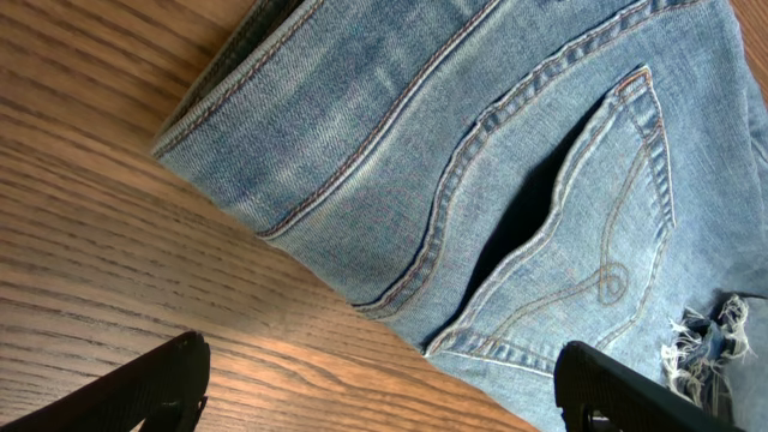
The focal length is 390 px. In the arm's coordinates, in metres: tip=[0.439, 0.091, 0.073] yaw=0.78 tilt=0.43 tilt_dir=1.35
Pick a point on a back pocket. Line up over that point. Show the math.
Back pocket: pixel (589, 216)
Spot straight below the gripper: (341, 294)
Gap right in the image ≈ 0.119 m
Gap up in the image ≈ 0.015 m
Image right, in the arm's axes = (cos(yaw), sin(yaw)) = (cos(0.78), sin(0.78)) = (0.711, 0.703)
Image up, in the arm's axes = (-sin(yaw), cos(yaw)) = (-0.703, 0.711)
Move = gap right × image right + gap up × image up = 0.119 × (0.711, 0.703) + 0.015 × (-0.703, 0.711) = (0.074, 0.094) m
New position = tip + move = (0.439, 0.091) + (0.074, 0.094) = (0.513, 0.185) m
Distance to move = √(0.074² + 0.094²) = 0.120 m
Lined up before moving (within 0.02 m)? 0.120 ≥ 0.02, so no
